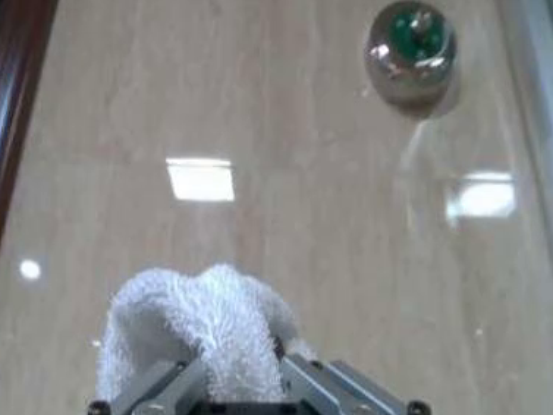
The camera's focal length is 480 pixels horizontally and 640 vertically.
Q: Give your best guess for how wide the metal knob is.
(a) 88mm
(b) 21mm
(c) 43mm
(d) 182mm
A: a
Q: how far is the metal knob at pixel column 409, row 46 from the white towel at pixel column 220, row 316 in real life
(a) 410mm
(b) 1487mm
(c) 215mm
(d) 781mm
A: a
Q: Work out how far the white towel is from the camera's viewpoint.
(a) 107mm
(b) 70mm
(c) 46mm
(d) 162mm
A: d
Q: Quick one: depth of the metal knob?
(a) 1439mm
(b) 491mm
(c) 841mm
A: b
